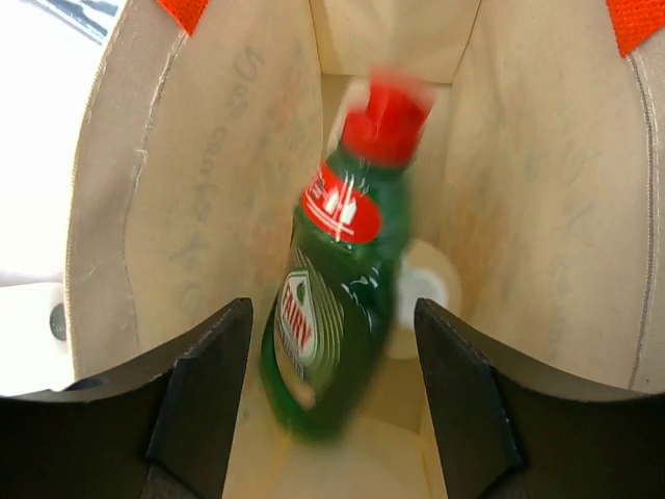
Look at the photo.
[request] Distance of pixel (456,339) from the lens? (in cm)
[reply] 10.1
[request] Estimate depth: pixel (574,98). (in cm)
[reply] 16.6
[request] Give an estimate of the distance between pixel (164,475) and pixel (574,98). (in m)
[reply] 0.191
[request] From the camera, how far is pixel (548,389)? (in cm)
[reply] 6.7
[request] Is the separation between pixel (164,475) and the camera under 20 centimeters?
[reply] yes
